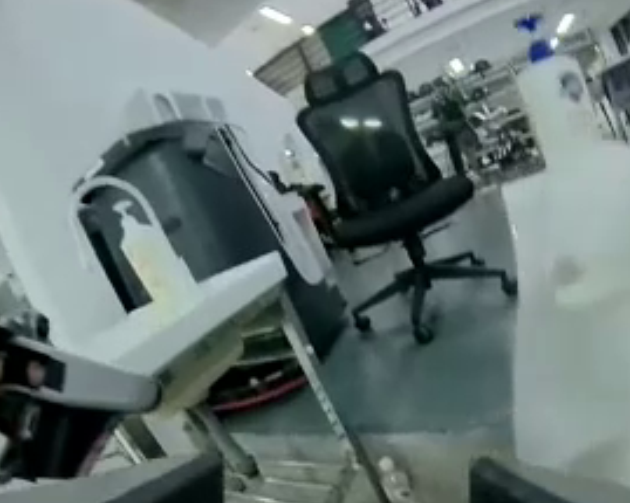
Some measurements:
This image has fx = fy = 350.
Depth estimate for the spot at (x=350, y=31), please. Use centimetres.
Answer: around 564.1 centimetres
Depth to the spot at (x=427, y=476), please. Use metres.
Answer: around 0.773 metres
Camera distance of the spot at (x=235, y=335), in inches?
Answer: around 27.3 inches
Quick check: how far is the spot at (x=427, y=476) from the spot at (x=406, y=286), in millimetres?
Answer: around 800 millimetres
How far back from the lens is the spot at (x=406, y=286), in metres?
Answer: around 1.439 metres
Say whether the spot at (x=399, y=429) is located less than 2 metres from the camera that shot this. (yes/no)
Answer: yes
